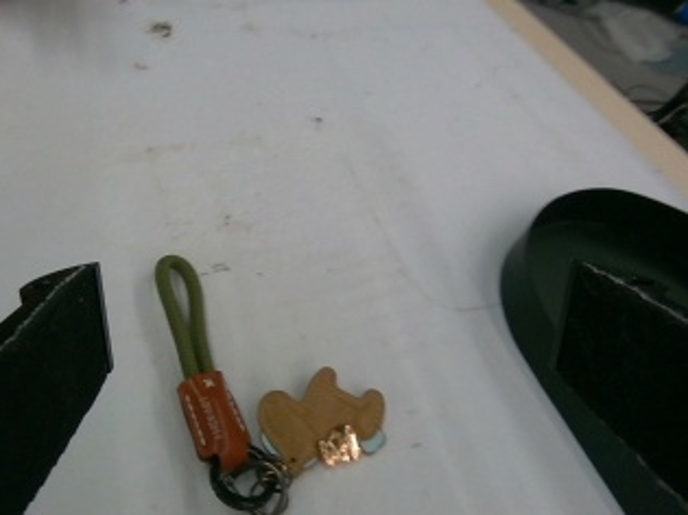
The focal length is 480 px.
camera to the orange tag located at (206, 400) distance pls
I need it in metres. 0.195 metres.
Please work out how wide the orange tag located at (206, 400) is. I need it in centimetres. 2.0 centimetres.
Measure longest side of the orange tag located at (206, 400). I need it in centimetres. 4.0 centimetres.
